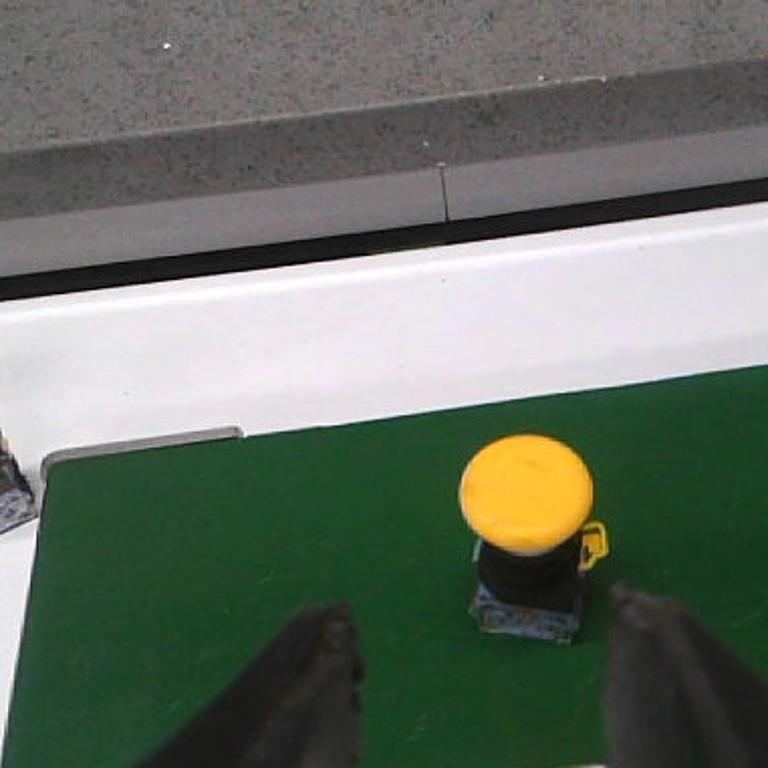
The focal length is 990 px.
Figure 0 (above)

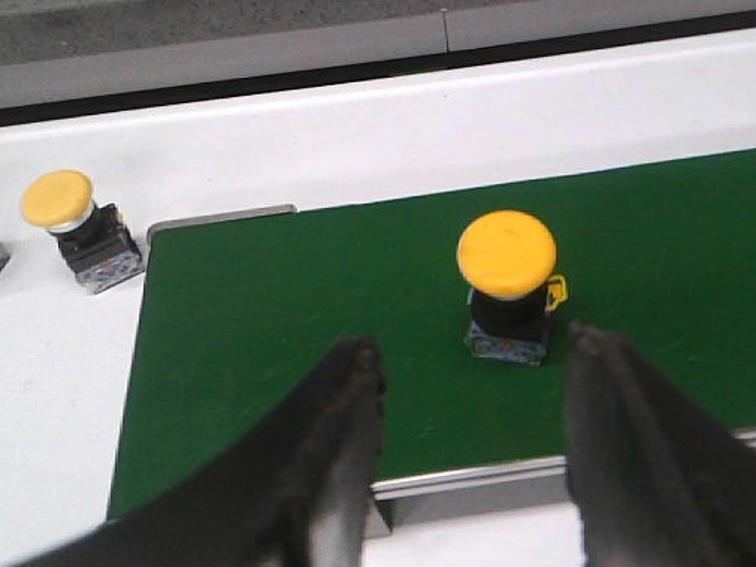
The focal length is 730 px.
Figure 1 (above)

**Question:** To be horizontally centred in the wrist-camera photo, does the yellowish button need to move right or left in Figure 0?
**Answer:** Left

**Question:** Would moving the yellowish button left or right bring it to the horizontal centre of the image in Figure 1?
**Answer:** Left

